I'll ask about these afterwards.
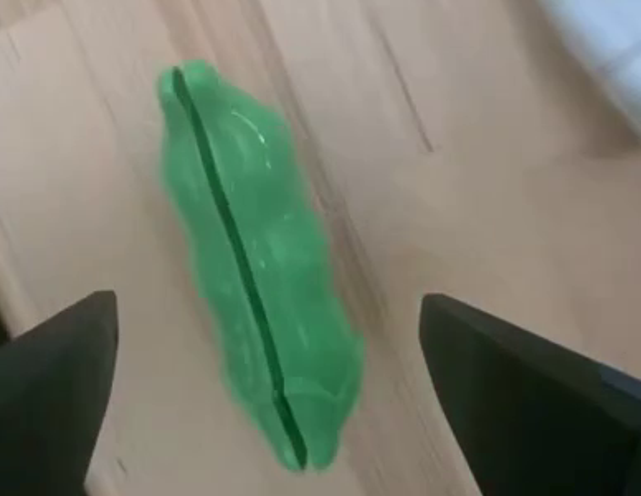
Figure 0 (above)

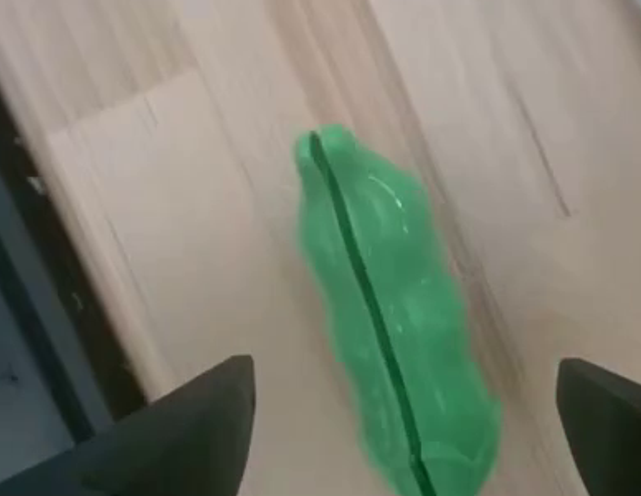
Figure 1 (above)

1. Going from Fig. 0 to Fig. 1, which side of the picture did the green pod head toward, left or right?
right
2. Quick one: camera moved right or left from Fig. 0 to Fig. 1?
left
